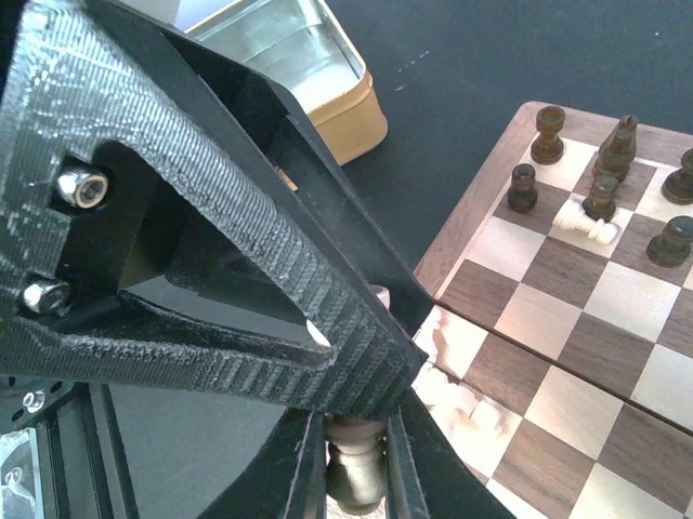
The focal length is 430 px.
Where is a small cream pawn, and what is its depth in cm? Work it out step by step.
Pixel: (571, 218)
Edges: (560, 211), (615, 238)
Apparent size = sqrt((615 - 560)**2 + (238 - 211)**2) = 61 px
True size ~ 2.8 cm
Distance = focal length * true size / apparent size = 430 * 2.8 / 61 = 19.7 cm
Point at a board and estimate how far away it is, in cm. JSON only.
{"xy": [566, 334], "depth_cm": 19.5}
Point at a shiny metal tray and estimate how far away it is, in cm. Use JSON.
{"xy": [292, 40], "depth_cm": 41.3}
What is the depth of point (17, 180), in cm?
6.2
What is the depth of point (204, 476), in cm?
24.9
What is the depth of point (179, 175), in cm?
6.2
